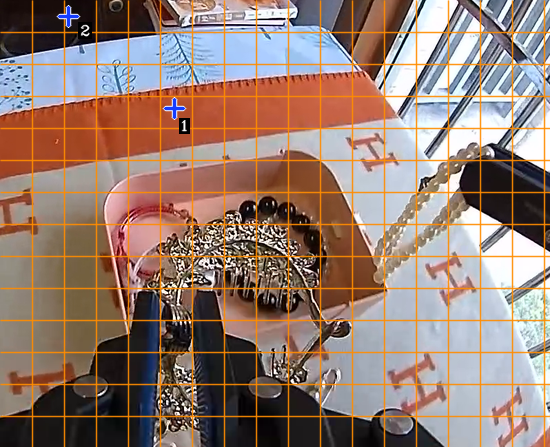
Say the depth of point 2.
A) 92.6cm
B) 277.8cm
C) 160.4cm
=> A
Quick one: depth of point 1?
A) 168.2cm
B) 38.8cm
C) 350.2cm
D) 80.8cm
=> B
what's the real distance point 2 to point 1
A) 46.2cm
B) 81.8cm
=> B
